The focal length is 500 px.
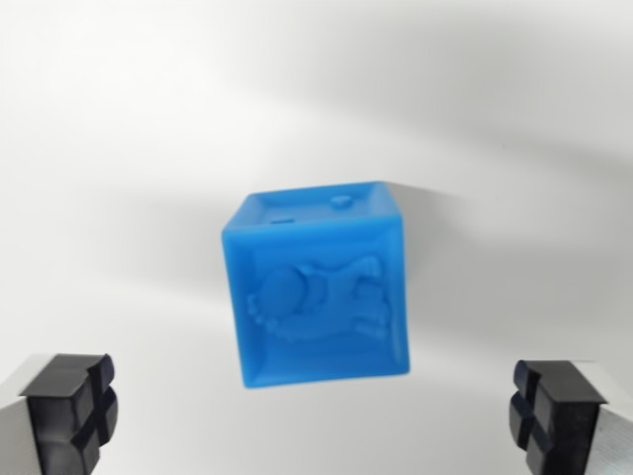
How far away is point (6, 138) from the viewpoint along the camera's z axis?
0.188 m

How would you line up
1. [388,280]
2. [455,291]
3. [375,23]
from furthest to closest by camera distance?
[455,291] > [375,23] > [388,280]

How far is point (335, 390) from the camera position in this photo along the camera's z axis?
8.59 inches

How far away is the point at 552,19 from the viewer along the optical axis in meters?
0.176

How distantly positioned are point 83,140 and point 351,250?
11.4 centimetres

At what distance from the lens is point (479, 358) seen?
0.700 ft

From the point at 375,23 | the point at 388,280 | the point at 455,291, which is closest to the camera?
the point at 388,280

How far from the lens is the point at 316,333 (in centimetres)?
15.3

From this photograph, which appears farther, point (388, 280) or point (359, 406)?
point (359, 406)

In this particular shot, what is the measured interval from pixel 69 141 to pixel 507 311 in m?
0.184

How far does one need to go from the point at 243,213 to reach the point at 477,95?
0.095 m

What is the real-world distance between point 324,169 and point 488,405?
0.411 feet

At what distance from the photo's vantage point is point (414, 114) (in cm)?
18.5

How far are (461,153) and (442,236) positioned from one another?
33 mm

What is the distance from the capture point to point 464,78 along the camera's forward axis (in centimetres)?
18.2

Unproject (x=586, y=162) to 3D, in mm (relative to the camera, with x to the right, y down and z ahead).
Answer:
(98, -29, 190)

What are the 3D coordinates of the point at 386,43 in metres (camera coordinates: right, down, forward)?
(0.022, -0.070, 0.178)

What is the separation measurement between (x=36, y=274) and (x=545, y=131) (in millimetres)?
206

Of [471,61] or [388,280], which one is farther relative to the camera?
[471,61]

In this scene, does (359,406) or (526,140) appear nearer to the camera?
(526,140)

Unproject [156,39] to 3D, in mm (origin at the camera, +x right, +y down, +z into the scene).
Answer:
(-59, -71, 178)

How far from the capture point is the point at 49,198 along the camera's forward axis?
0.195 meters

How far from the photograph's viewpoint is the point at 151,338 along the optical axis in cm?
21.2
